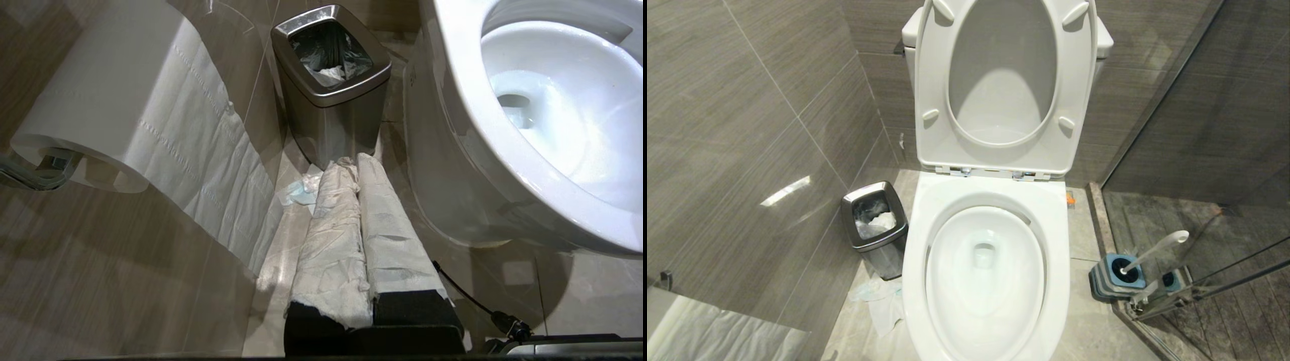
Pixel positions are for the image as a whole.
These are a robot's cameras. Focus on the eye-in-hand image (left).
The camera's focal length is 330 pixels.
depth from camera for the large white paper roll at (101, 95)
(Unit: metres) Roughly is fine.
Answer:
0.16 metres.
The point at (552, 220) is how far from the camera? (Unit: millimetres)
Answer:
343 millimetres.
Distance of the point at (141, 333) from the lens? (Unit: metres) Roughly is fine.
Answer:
0.32 metres.
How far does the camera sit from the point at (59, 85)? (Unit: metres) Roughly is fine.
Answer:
0.15 metres.
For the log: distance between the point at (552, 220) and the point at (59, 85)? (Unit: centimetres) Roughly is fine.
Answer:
43 centimetres.
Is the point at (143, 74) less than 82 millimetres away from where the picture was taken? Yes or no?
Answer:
No.
